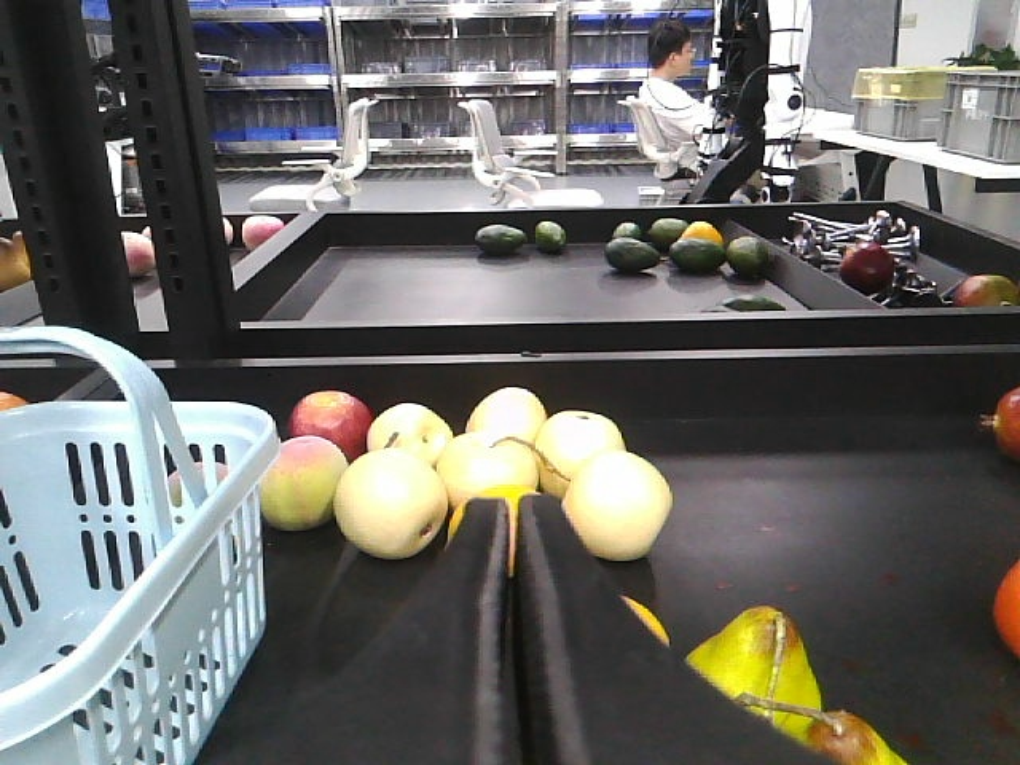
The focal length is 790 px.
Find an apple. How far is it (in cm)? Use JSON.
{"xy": [391, 501], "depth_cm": 58.1}
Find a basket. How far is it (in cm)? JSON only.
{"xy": [133, 604], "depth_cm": 32.6}
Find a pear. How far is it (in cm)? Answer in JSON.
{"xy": [756, 657], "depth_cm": 39.9}
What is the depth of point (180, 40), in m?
0.773
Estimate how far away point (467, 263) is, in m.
1.448
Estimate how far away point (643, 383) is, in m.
0.818
